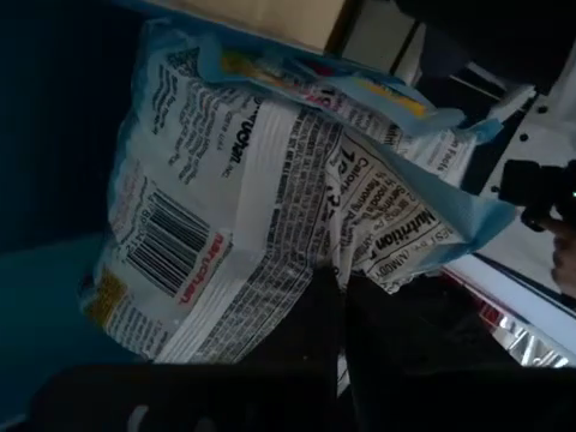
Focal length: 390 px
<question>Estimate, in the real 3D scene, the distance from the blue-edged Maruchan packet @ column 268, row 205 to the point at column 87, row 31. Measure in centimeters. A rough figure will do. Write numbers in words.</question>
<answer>nine centimetres</answer>
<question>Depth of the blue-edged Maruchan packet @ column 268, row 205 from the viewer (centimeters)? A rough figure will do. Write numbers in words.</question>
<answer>eleven centimetres</answer>
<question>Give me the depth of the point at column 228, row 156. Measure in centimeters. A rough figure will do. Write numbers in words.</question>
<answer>eleven centimetres</answer>
